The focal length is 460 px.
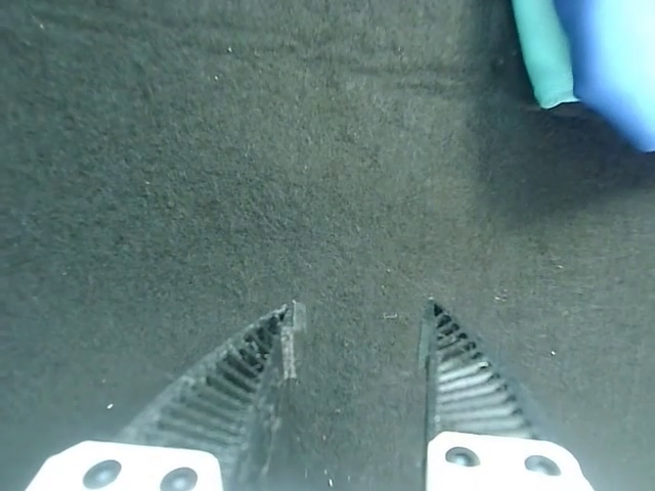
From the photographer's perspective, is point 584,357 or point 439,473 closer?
point 439,473

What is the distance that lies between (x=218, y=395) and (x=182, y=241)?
3.50 inches

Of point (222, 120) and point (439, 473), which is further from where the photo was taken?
point (222, 120)

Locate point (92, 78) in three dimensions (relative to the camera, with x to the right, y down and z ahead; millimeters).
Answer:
(-88, -60, 165)

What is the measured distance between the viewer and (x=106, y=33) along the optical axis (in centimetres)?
16.5

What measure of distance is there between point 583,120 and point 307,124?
0.355 ft

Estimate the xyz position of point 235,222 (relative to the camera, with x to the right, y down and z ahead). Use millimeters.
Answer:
(-38, -9, 171)

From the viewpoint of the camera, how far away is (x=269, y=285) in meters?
0.17

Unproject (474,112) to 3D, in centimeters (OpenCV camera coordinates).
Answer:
(5.2, -5.2, 17.8)

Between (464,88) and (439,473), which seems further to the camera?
(464,88)

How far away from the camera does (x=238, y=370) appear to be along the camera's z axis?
0.10 meters

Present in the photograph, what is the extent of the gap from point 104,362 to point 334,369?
83 mm

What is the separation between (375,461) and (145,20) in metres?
0.18

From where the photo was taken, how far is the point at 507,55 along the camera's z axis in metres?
0.18

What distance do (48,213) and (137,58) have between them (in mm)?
64

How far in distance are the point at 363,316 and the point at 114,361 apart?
9.2 centimetres

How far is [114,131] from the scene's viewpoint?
166mm

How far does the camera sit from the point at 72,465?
7.3cm

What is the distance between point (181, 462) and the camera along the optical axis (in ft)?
0.24

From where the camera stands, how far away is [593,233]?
183 mm

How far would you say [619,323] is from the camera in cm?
18.4
